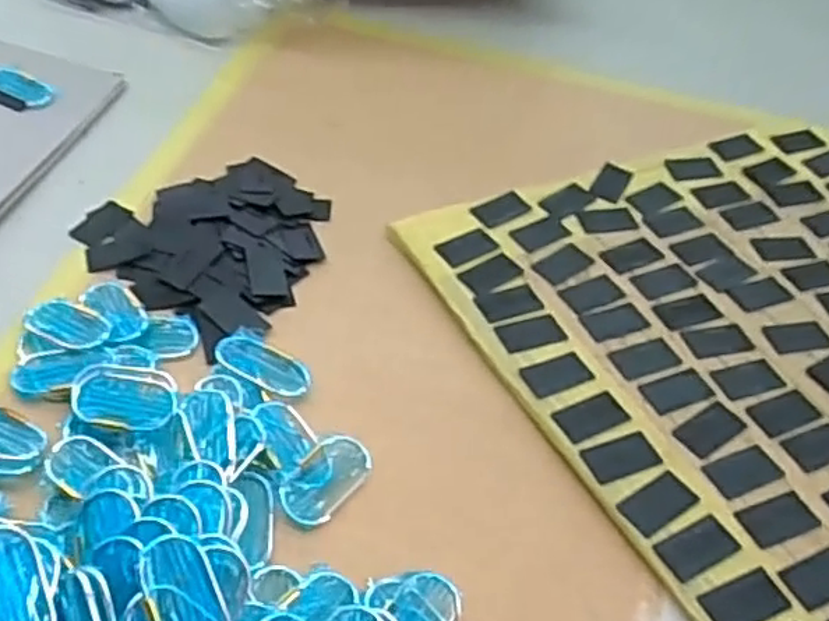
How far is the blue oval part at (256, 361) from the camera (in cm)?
48.9
